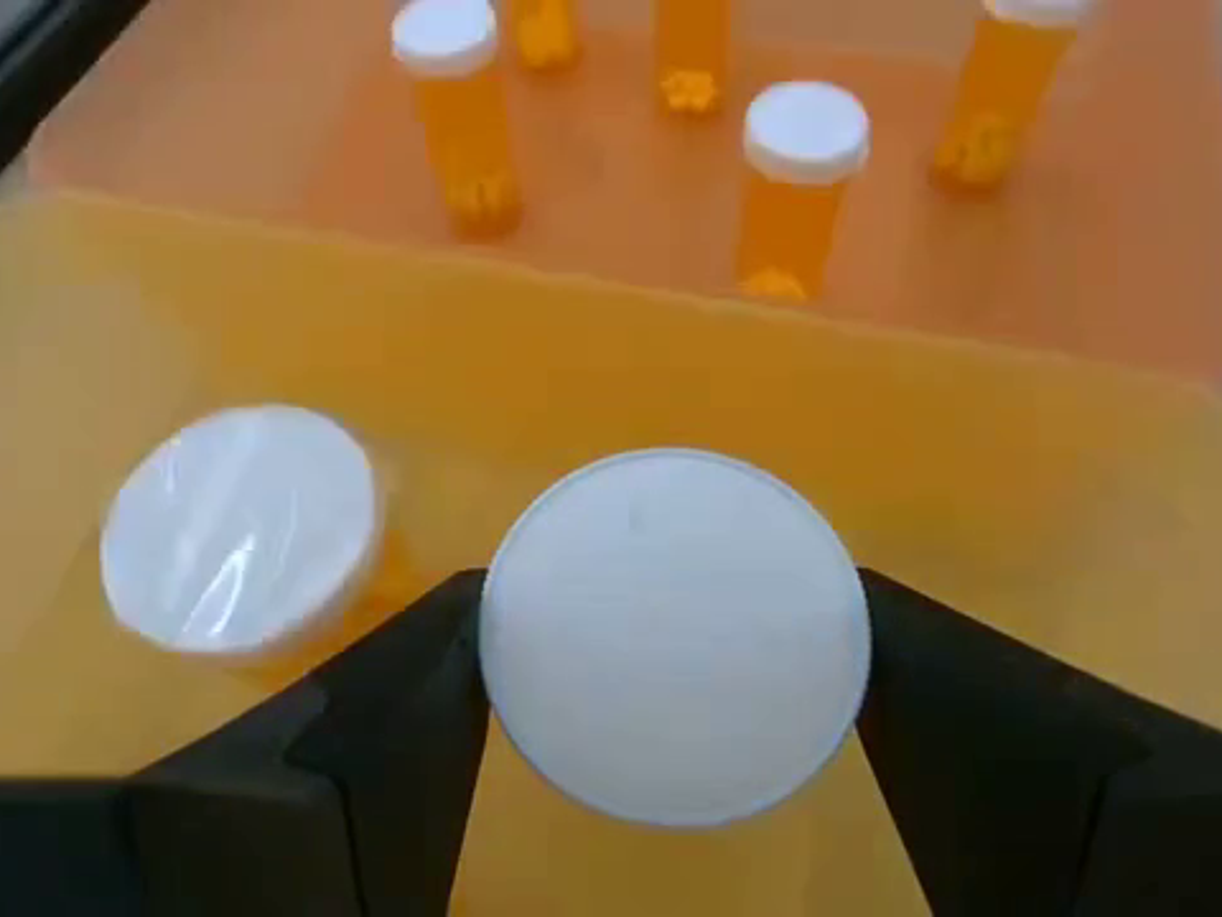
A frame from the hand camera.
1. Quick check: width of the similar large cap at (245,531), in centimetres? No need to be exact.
~4 centimetres
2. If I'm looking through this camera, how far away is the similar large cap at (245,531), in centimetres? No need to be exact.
~13 centimetres
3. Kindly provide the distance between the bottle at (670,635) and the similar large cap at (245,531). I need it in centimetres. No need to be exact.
~7 centimetres
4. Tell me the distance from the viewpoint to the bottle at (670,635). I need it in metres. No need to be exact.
~0.09 metres
